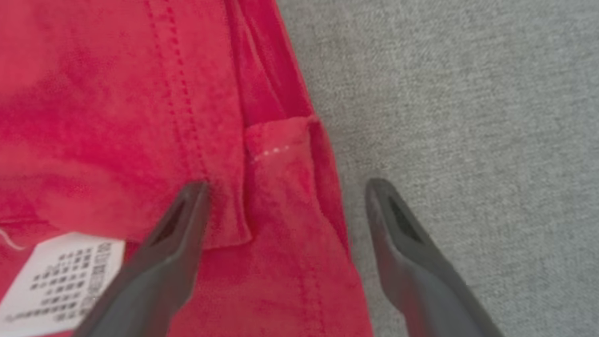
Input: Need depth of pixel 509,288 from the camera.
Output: 4.1 inches.
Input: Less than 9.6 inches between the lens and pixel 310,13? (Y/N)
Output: Y.
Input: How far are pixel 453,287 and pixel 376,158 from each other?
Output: 1.6 inches.
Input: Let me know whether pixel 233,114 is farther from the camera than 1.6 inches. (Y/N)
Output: Y.
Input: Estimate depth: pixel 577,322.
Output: 4.0 inches.
